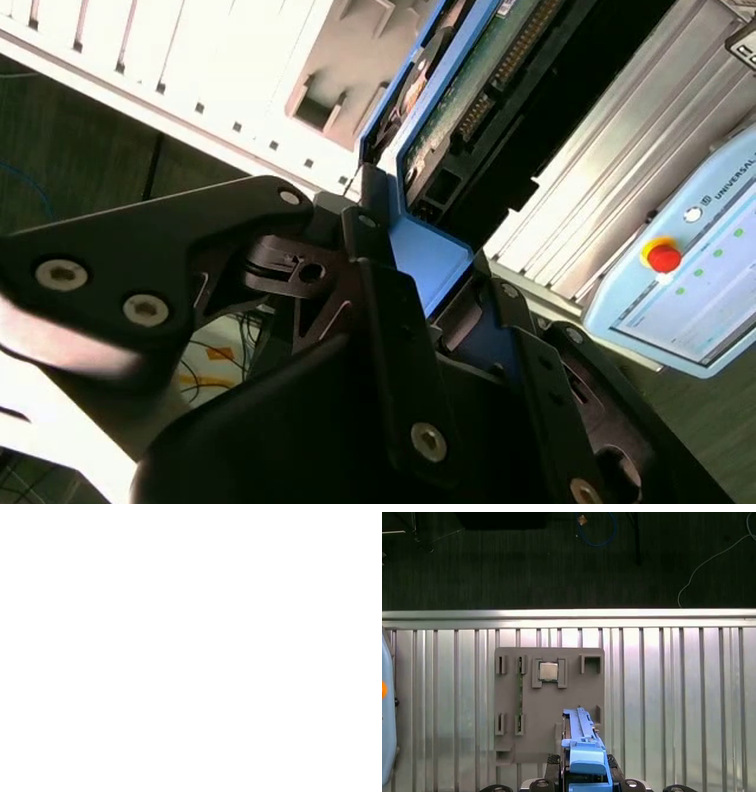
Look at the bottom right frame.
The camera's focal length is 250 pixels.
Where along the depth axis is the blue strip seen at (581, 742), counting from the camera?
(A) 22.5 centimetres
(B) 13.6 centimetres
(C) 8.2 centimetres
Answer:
(B)
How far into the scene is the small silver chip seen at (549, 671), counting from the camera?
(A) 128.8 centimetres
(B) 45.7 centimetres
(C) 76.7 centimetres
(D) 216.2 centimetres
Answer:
(B)
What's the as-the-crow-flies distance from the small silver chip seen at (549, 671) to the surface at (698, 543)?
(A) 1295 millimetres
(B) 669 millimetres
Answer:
(A)
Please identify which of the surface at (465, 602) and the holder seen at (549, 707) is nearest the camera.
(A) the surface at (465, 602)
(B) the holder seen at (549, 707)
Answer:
(B)
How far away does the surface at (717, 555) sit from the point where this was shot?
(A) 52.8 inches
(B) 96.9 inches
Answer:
(A)
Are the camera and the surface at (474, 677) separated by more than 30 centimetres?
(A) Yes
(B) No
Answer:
(A)
